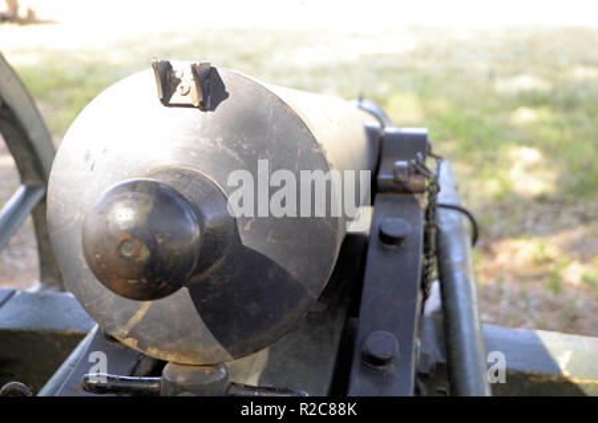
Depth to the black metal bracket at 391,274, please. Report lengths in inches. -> Approx. 47.5 inches
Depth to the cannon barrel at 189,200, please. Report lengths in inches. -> Approx. 34.4 inches
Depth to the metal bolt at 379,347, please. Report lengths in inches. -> Approx. 43.8 inches
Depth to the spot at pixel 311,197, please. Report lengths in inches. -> Approx. 37.0 inches
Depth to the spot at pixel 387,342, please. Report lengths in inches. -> Approx. 44.0 inches
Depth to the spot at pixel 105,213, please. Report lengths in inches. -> Approx. 32.4 inches
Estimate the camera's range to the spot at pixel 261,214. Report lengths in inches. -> Approx. 36.8 inches
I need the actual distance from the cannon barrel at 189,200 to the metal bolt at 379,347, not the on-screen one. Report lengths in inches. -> Approx. 13.2 inches
